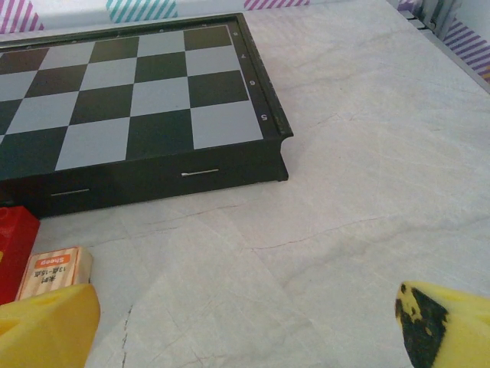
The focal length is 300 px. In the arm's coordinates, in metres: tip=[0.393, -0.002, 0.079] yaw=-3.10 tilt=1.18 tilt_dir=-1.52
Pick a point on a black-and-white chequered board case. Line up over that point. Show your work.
Black-and-white chequered board case: at (138, 100)
Where the gripper would land: (250, 352)
Gap right in the image ≈ -0.074 m
Gap up in the image ≈ 0.147 m
Image right, in the arm's axes = (cos(yaw), sin(yaw)) = (cos(-3.10), sin(-3.10)) = (-0.999, -0.042)
Image up, in the arm's axes = (-sin(yaw), cos(yaw)) = (0.042, -0.999)
Move = gap right × image right + gap up × image up = -0.074 × (-0.999, -0.042) + 0.147 × (0.042, -0.999) = (0.080, -0.144) m
Goal = tip + move = (0.393, -0.002) + (0.080, -0.144) = (0.473, -0.146) m
Distance to move = √(0.080² + (-0.144)²) = 0.165 m
Lined up to begin with (within 0.02 m)? 0.165 ≥ 0.02, so no
